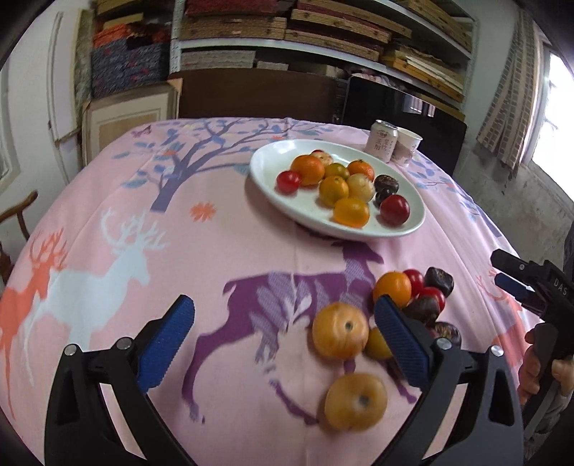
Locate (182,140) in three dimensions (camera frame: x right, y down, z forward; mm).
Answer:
(-210, -200, 394)

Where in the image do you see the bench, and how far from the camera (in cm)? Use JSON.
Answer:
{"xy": [222, 250], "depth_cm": 21.0}

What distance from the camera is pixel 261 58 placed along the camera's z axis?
3.058 ft

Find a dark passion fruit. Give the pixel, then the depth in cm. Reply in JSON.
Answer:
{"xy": [386, 183], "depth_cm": 31.1}

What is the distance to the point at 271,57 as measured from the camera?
3.082 feet

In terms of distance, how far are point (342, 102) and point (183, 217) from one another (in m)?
1.15

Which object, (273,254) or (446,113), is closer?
(273,254)

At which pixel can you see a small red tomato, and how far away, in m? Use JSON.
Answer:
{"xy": [288, 180], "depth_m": 0.266}

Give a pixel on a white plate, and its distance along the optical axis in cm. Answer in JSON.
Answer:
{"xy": [264, 168], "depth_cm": 29.5}

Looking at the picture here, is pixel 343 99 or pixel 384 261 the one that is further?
pixel 343 99

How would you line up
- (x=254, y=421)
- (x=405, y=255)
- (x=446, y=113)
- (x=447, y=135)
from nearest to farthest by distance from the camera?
(x=254, y=421)
(x=405, y=255)
(x=446, y=113)
(x=447, y=135)

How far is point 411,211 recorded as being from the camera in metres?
0.28

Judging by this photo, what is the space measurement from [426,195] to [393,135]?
15.2 cm

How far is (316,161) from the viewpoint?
0.918ft

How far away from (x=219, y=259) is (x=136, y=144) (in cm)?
39.0

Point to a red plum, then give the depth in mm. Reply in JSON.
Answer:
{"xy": [395, 209], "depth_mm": 244}

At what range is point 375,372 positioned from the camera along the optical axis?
0.14m

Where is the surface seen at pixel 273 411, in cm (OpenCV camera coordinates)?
(-0.6, 11.7, 11.3)

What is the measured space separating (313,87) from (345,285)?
1.13 metres

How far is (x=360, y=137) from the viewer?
0.56m

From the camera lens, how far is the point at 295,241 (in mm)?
231

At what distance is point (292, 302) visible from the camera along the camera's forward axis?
179mm
